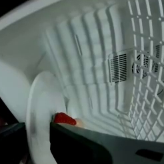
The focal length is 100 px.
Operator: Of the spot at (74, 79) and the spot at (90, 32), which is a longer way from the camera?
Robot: The spot at (74, 79).
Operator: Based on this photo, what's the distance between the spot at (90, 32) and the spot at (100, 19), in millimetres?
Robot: About 38 mm.
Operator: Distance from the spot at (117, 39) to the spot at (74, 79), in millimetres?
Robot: About 158 mm.
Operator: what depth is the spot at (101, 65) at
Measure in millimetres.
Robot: About 290 mm.
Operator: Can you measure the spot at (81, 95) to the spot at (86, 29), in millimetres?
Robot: About 200 mm.
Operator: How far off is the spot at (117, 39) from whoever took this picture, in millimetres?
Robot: About 255 mm.
